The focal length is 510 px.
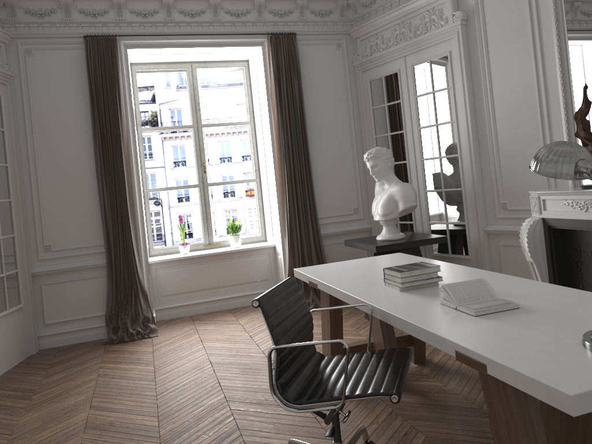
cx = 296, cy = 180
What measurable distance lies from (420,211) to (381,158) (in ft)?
2.88

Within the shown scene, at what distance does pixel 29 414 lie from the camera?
3493 mm

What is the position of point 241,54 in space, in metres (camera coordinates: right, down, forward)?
(-0.66, -1.54, 6.20)

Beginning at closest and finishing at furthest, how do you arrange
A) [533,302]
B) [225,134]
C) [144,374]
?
[533,302] → [144,374] → [225,134]

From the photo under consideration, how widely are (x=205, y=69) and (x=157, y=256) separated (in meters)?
4.27

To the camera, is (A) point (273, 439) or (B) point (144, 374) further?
(B) point (144, 374)

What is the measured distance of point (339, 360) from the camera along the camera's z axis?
2463 mm

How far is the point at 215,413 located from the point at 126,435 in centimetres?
54

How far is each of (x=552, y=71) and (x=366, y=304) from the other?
9.37 ft

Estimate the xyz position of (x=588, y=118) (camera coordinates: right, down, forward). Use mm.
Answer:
(2208, -471, 3861)

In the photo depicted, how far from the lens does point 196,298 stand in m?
5.92

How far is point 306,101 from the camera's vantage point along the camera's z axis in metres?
6.03

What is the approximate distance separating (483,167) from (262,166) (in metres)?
2.67

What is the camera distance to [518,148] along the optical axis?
4.50 m

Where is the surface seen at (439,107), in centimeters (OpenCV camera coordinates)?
(144, -74, 514)

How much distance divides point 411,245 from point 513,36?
6.74 feet

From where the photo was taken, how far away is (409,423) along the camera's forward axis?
9.31 ft

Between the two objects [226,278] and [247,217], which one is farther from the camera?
[247,217]

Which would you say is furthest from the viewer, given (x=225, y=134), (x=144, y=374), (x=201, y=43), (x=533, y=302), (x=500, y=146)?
(x=225, y=134)

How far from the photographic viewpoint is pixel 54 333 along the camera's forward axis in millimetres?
5123

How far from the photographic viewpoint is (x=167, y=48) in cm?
560

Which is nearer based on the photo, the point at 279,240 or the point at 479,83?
the point at 479,83

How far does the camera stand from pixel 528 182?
4444 millimetres
